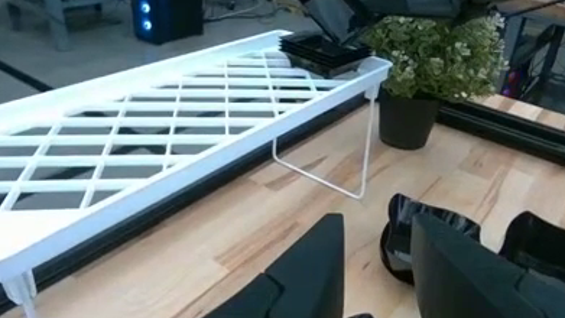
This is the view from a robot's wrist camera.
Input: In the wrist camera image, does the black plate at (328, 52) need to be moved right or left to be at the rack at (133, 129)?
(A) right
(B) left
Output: B
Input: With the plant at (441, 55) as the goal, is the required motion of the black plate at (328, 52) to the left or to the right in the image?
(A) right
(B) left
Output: A
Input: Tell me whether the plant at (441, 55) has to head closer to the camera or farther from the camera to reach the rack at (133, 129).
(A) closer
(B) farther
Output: A
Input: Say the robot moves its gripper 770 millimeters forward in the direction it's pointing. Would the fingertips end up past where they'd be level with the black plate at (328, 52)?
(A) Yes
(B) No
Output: A
